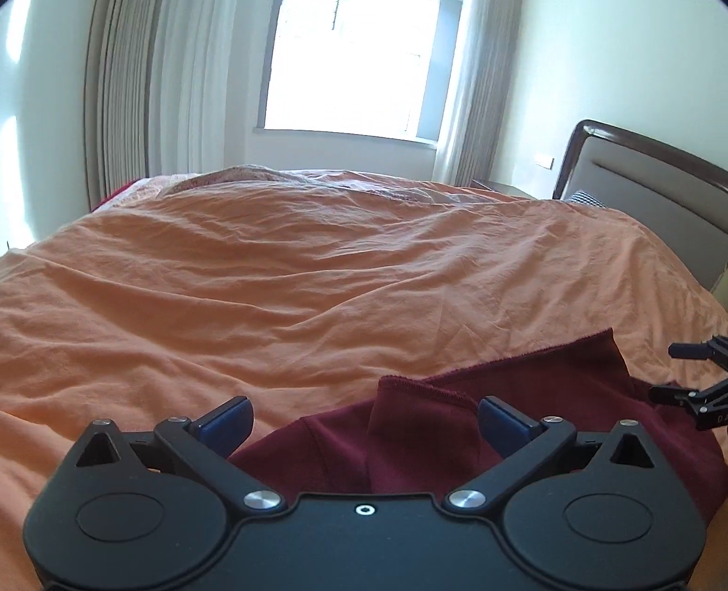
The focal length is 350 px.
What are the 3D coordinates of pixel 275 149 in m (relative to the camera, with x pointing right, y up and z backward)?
(-0.665, 1.103, -2.416)

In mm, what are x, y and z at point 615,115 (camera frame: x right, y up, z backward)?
(1398, 1041, -1387)

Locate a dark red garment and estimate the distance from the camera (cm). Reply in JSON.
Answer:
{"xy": [560, 382], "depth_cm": 30.0}

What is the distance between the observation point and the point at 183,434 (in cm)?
8.3

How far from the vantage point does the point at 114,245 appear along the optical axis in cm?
39.1

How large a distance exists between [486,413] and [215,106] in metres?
2.592

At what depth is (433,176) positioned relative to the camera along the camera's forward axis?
9.037 feet

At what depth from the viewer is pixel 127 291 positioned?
1.032 feet

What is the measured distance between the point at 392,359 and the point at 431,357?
40 mm

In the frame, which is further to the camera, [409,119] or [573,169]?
[409,119]

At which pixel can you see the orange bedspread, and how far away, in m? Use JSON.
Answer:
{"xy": [291, 274], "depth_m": 0.434}

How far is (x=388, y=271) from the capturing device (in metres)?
0.459

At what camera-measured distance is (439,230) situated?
63.5 centimetres

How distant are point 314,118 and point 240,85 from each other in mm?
854

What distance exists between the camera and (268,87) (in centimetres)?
216.8

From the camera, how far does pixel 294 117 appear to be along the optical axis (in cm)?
270.4

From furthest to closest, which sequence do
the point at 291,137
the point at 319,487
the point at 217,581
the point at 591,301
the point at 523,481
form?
the point at 291,137 → the point at 591,301 → the point at 319,487 → the point at 523,481 → the point at 217,581

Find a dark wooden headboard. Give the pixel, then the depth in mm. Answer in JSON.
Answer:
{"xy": [642, 180], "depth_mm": 1190}

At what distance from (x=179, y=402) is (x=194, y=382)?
0.027m
